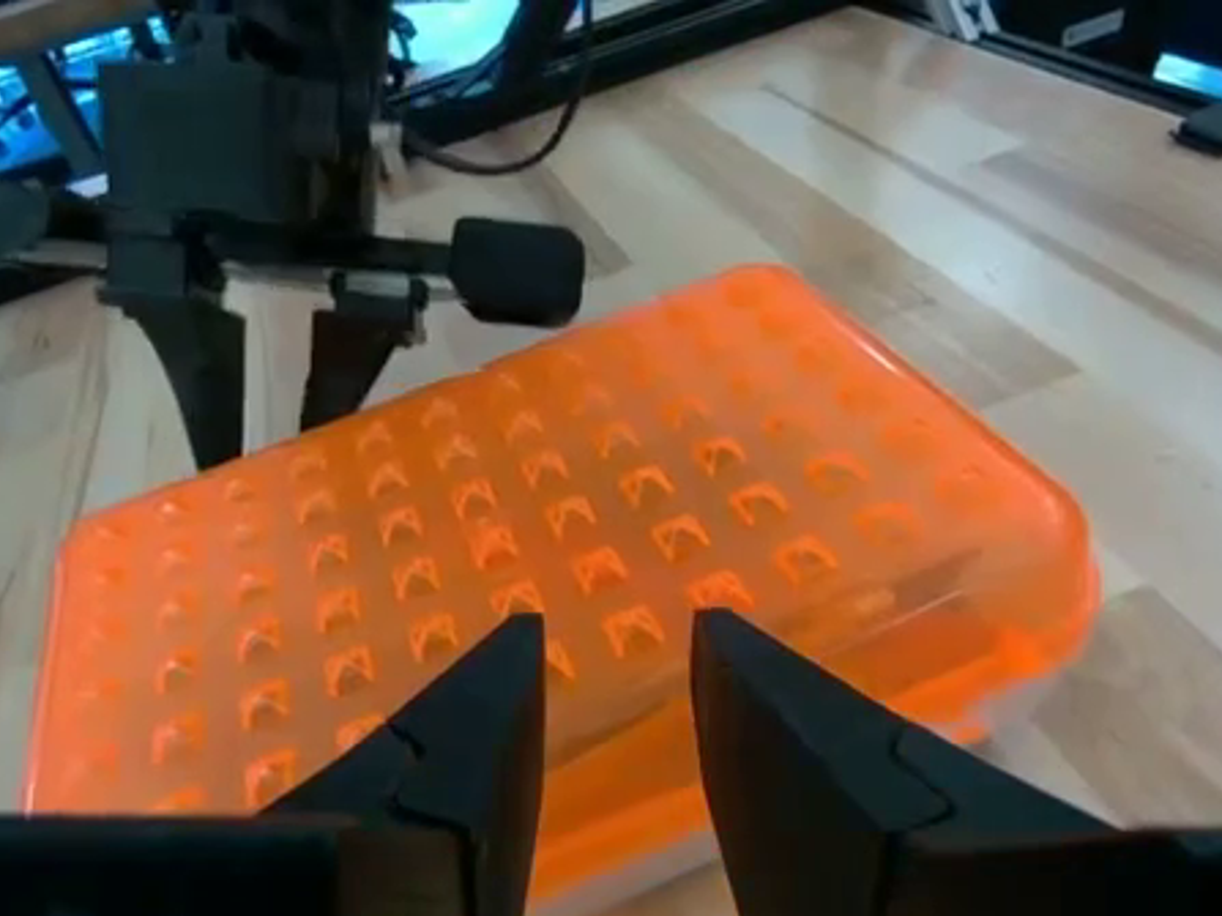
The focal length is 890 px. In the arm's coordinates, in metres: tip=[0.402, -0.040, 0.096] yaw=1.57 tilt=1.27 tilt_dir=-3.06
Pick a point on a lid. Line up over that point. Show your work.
Lid: at (589, 548)
Going straight down, the gripper lands: below the image
Offset right in the image ~ -0.009 m
Offset up in the image ~ 0.056 m
Image right, in the arm's axes = (cos(yaw), sin(yaw)) = (cos(1.57), sin(1.57)) = (0.001, 1.000)
Image up, in the arm's axes = (-sin(yaw), cos(yaw)) = (-1.000, 0.001)
Move = offset right * image right + offset up * image up = -0.009 * (0.001, 1.000) + 0.056 * (-1.000, 0.001) = (-0.056, -0.009) m
Target = tip + move = (0.402, -0.040) + (-0.056, -0.009) = (0.346, -0.049) m
Length of the move = sqrt((-0.056)**2 + (-0.009)**2) = 0.057 m
Already lined up (within 0.02 m)? 0.057 >= 0.02, so no
